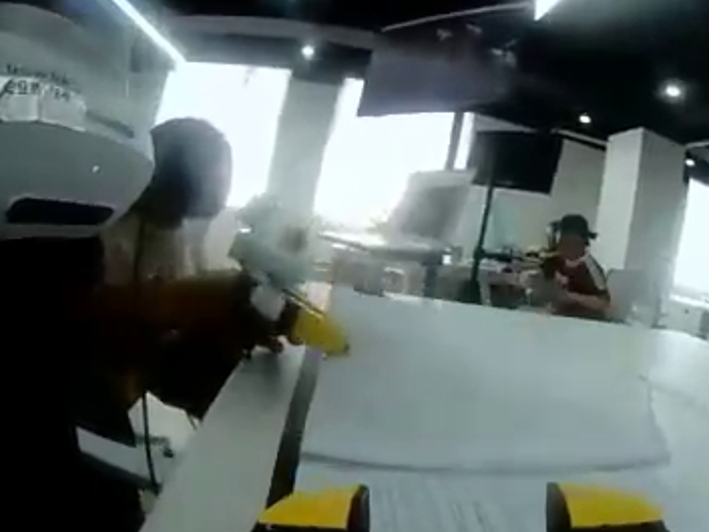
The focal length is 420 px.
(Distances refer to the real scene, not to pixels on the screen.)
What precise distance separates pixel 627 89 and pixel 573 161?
1464mm

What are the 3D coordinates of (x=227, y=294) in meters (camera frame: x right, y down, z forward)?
(-0.130, 0.027, 0.417)

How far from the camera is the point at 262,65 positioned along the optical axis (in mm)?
4526

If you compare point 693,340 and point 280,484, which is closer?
point 280,484

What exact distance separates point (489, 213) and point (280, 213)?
191.3cm

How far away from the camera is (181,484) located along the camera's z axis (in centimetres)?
21.2

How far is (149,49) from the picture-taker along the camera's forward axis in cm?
408.4

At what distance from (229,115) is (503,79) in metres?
4.282

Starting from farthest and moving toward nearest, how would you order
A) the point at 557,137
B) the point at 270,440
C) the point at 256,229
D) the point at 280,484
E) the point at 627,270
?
the point at 627,270, the point at 557,137, the point at 256,229, the point at 270,440, the point at 280,484

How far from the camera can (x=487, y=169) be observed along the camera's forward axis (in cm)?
227.6

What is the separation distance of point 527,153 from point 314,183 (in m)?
2.975

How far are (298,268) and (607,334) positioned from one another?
769mm

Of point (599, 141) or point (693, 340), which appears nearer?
point (693, 340)

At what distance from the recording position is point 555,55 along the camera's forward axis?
10.538 ft

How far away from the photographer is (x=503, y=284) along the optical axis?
2425 mm

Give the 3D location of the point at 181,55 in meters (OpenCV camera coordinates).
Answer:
(-2.230, -2.500, 4.381)

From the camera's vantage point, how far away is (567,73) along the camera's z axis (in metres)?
3.434

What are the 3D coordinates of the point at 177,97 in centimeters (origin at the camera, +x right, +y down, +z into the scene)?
(-223.5, -200.0, 453.2)

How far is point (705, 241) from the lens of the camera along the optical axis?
414.8 cm

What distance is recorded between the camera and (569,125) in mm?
4447

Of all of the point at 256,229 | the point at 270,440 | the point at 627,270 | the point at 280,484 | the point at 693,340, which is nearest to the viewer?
the point at 280,484

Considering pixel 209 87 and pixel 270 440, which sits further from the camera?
pixel 209 87

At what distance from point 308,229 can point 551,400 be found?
319 mm
